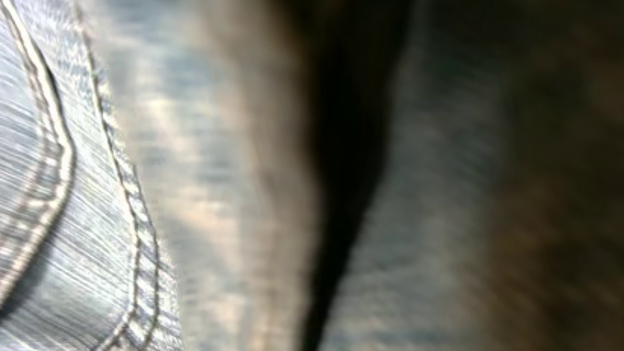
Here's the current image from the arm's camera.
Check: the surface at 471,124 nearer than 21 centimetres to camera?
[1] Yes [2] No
1

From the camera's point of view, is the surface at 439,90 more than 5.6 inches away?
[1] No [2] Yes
1

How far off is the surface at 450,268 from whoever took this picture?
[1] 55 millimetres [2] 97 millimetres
2

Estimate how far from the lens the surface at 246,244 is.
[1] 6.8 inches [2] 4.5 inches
2

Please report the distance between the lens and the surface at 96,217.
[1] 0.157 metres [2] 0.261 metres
1

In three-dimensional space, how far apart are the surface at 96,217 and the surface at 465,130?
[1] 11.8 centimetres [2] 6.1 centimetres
1

